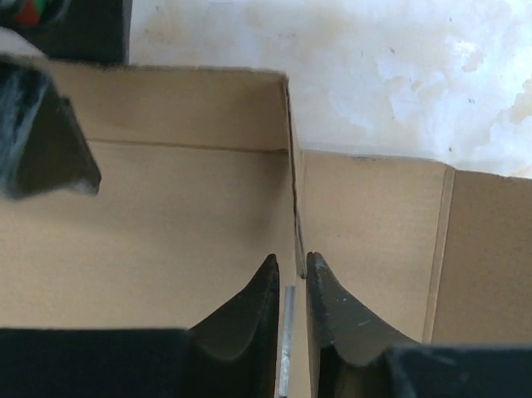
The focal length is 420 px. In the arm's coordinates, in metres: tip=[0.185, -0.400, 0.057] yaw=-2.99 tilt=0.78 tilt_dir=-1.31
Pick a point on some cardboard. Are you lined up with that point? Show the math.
Cardboard: pixel (460, 248)
Going straight down, the gripper lands at: (303, 245)
Error right in the image ≈ 0.069 m
Error up in the image ≈ 0.000 m
Image right, in the arm's axes = (cos(yaw), sin(yaw)) = (cos(-2.99), sin(-2.99)) = (-0.989, -0.151)
Image up, in the arm's axes = (-sin(yaw), cos(yaw)) = (0.151, -0.989)
Move = error right × image right + error up × image up = 0.069 × (-0.989, -0.151) + 0.000 × (0.151, -0.989) = (-0.068, -0.010) m
Goal = tip + move = (0.185, -0.400) + (-0.068, -0.010) = (0.117, -0.410) m
Distance to move = √((-0.068)² + (-0.010)²) = 0.069 m
Lined up (within 0.02 m)? 0.069 ≥ 0.02, so no
